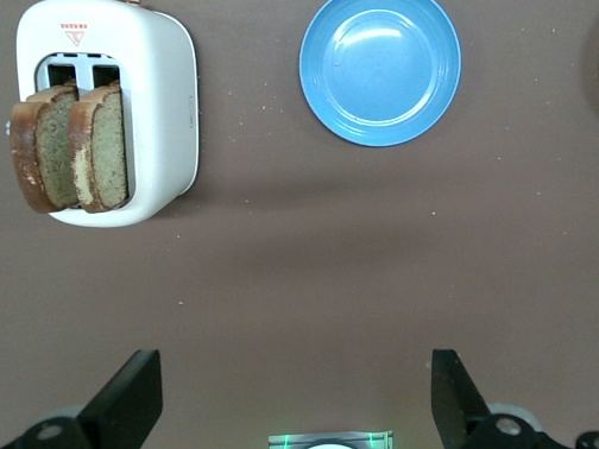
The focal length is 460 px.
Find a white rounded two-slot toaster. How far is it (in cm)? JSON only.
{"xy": [92, 40], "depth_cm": 42.0}
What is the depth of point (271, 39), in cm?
57.7
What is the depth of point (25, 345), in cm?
67.0
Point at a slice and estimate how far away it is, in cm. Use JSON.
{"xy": [42, 115], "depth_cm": 37.9}
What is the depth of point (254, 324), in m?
0.67
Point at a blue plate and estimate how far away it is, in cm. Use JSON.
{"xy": [379, 55], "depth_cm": 57.8}
